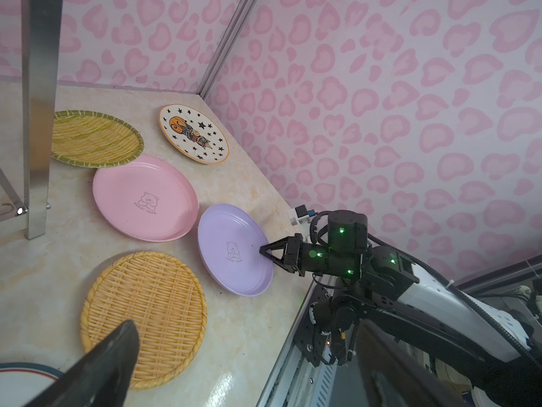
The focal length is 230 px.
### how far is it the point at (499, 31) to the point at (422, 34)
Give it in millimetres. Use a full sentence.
The point at (499, 31) and the point at (422, 34) sit about 139 millimetres from each other.

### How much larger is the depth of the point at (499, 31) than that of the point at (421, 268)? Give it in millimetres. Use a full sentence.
The depth of the point at (499, 31) exceeds that of the point at (421, 268) by 108 millimetres.

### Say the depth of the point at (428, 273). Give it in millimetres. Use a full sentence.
The camera sees the point at (428, 273) at a depth of 440 millimetres.

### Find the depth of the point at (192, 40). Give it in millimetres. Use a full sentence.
Looking through the camera, the point at (192, 40) is about 674 millimetres away.

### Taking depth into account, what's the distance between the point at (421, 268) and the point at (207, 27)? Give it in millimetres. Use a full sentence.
A straight line from the point at (421, 268) to the point at (207, 27) would be 812 millimetres long.

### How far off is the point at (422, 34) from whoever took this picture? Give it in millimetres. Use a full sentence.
The point at (422, 34) lies at roughly 602 millimetres from the camera.

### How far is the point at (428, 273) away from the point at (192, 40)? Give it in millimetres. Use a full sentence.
The direct distance between the point at (428, 273) and the point at (192, 40) works out to 817 millimetres.

